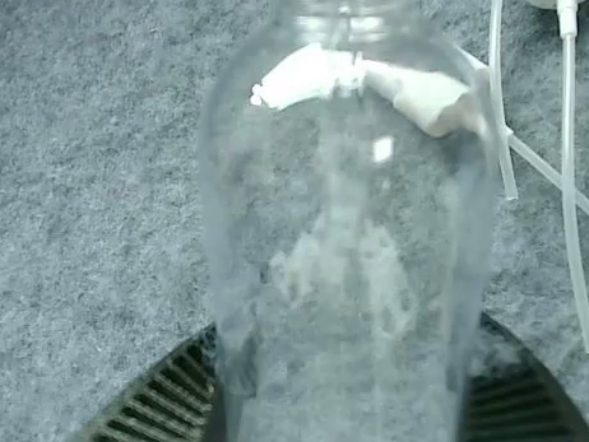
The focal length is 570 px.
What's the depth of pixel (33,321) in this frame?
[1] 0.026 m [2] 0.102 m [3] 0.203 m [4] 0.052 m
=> [3] 0.203 m
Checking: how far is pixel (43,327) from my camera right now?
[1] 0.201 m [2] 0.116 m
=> [1] 0.201 m
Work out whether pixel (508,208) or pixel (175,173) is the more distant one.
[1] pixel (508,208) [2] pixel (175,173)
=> [2] pixel (175,173)
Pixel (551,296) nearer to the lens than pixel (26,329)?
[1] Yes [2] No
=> [1] Yes
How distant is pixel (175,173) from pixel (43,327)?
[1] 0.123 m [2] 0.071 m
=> [2] 0.071 m
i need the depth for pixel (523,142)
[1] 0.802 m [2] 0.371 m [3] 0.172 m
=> [3] 0.172 m
